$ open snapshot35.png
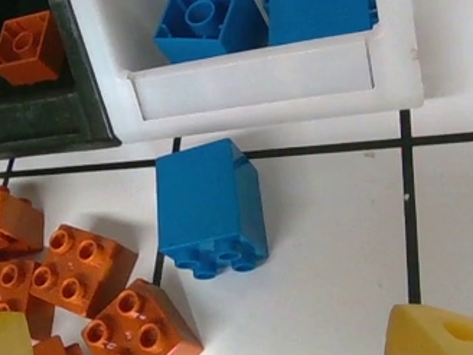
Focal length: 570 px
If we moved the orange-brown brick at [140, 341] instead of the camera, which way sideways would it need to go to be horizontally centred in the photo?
Right
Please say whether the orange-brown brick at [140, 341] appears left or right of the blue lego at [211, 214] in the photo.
Left
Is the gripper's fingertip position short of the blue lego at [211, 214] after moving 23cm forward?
No
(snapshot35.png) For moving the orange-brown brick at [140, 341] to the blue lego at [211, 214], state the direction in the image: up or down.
Up
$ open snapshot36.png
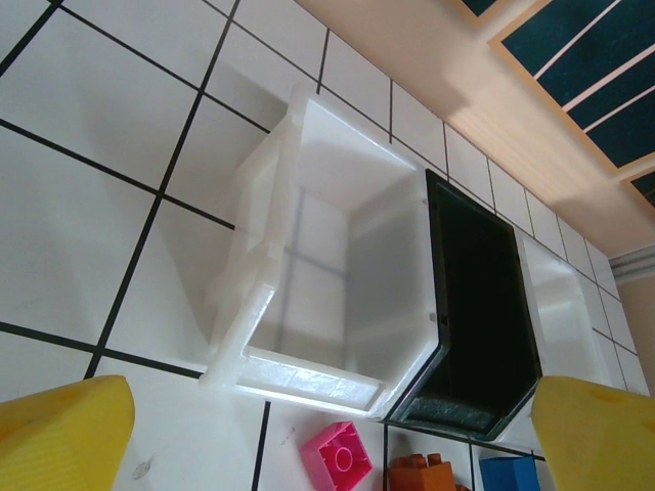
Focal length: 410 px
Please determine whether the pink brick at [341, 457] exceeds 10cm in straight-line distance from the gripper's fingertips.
Yes
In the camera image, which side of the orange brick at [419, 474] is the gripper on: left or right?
Left
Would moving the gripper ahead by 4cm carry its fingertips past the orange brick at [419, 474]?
No
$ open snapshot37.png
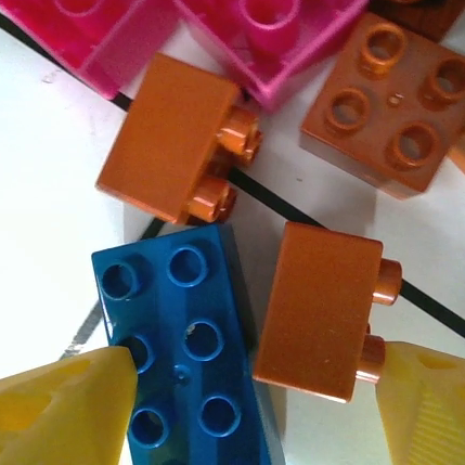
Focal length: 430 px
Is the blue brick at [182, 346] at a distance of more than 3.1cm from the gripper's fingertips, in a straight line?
No
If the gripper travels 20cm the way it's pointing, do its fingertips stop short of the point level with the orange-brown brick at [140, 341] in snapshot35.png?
No
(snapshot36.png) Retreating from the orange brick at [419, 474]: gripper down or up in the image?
Up
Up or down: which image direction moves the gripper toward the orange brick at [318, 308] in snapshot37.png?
Up
